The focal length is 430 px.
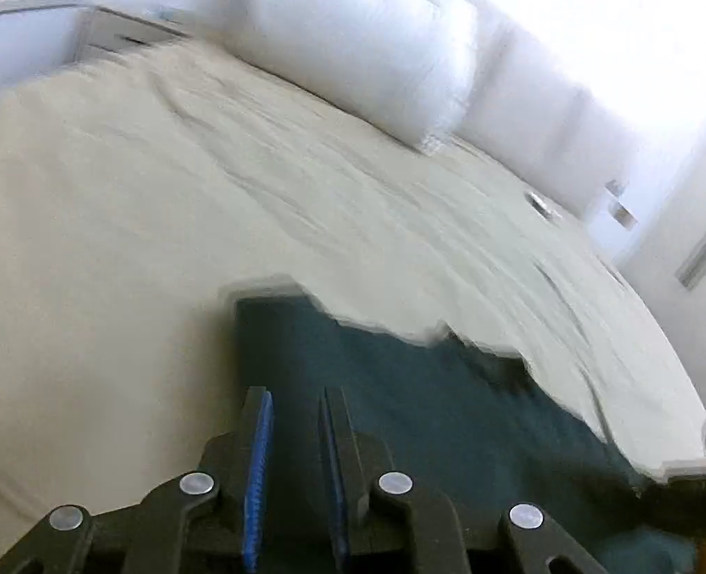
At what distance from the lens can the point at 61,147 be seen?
0.33 meters

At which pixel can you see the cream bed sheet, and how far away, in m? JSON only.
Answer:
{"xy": [28, 259], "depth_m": 0.228}

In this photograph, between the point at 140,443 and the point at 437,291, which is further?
the point at 437,291

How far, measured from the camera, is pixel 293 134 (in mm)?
666

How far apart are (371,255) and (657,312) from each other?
6.738ft

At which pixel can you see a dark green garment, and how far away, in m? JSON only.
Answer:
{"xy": [417, 399], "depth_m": 0.313}

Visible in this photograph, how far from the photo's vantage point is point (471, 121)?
1.59 metres

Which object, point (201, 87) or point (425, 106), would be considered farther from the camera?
point (425, 106)

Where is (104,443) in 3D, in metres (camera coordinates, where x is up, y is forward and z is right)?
(-0.079, 0.181, -0.123)

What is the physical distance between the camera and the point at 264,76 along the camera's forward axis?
0.90 meters

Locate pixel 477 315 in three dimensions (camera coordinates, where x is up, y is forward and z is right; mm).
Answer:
(-35, 520, 155)

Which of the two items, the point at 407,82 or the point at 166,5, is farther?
the point at 166,5

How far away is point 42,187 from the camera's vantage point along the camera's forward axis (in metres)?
0.28

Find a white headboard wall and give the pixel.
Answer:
[636,16]

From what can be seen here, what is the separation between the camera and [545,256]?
0.96 meters

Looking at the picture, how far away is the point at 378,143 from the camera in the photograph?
2.992ft

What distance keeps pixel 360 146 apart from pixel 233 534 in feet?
2.68

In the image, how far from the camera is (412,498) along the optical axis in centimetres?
7.3

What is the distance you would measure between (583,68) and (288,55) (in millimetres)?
1442

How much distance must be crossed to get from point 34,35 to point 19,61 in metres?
0.10
